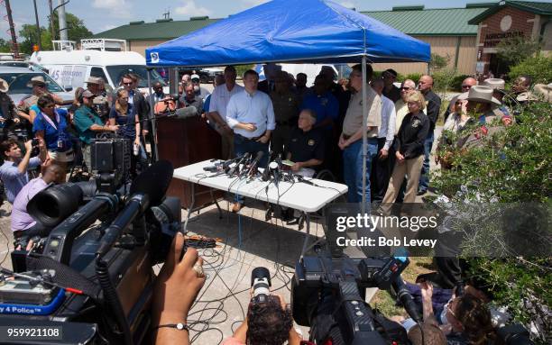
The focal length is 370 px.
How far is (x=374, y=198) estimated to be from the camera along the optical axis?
5.56m

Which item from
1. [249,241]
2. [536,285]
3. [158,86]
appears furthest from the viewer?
[158,86]

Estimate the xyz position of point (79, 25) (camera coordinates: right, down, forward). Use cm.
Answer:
(-3535, -2649, 6731)

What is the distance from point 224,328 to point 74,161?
457cm

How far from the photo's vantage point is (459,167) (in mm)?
2189

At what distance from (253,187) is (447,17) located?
40.8 meters

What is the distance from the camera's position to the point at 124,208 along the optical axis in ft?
4.19

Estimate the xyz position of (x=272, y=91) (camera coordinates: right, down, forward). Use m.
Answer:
(-0.06, -1.43, 6.60)

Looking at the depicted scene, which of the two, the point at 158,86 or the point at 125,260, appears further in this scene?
the point at 158,86

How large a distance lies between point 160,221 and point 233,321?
1.90m

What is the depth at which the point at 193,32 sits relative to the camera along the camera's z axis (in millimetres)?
5352

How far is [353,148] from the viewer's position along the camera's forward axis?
4.75 meters

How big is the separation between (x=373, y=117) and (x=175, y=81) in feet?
15.1

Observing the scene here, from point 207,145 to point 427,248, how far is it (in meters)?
3.26

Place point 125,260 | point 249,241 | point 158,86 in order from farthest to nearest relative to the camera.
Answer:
point 158,86, point 249,241, point 125,260

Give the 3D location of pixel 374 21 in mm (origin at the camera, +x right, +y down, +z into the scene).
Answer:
(1282, -1966, 4848)

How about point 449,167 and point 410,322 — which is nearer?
point 410,322

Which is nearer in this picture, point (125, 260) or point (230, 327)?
point (125, 260)

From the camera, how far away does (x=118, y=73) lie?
10.0 metres

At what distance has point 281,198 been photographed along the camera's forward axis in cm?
372

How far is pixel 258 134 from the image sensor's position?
198 inches

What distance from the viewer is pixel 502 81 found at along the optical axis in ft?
17.2

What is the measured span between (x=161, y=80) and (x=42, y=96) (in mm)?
5441
